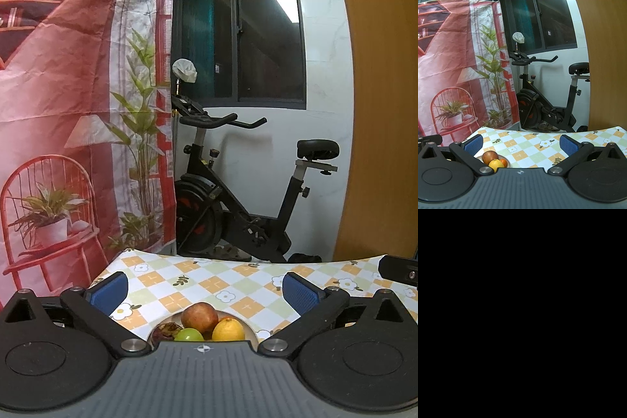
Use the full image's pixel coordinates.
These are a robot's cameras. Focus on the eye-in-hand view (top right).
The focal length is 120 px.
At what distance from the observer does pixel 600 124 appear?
589mm

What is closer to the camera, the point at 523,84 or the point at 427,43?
the point at 427,43

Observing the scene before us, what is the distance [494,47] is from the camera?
3.678ft

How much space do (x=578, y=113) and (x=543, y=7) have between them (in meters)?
1.498

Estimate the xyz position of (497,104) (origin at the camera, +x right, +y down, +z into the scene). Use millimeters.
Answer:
(-259, -3, 1242)

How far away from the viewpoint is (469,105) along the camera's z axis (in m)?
1.035

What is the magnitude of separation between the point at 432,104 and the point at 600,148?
107.2 cm

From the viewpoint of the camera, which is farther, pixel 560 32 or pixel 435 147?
pixel 560 32

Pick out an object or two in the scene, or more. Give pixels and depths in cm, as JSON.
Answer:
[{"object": "small orange", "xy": [503, 162], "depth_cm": 41.9}, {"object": "apple", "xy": [490, 157], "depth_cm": 41.6}]

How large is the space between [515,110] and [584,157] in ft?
4.400

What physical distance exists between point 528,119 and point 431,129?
110.9 centimetres

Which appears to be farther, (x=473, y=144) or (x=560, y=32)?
(x=560, y=32)

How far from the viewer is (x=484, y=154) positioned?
1.406 ft

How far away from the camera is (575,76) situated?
92.8 centimetres

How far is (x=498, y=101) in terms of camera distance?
1243mm

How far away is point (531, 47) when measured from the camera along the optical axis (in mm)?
1680

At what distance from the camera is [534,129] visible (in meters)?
1.519

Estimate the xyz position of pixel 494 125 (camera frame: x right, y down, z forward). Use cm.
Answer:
(-29.7, 21.8, 123.9)
